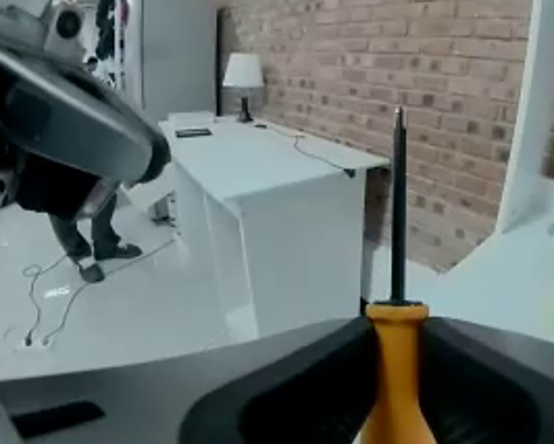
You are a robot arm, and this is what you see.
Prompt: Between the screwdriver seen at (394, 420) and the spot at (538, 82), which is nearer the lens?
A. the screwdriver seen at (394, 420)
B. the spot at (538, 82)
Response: A

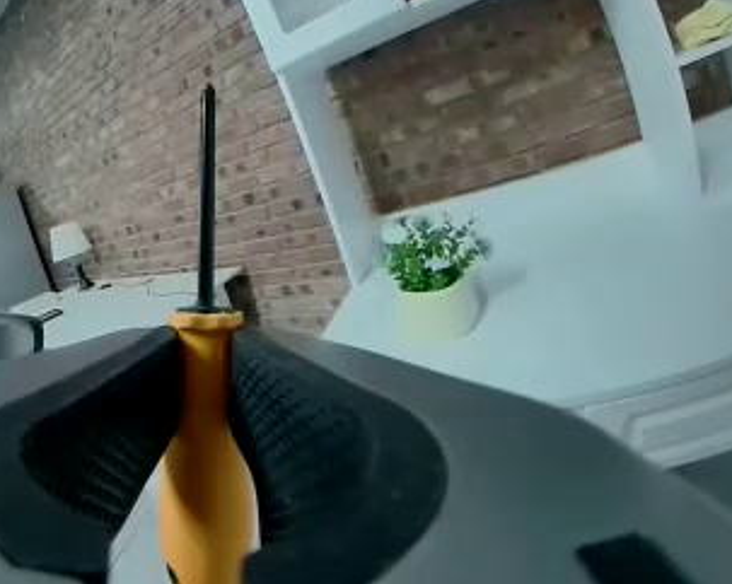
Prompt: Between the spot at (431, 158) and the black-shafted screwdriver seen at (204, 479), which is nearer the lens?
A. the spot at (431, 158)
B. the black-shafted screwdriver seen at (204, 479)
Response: B

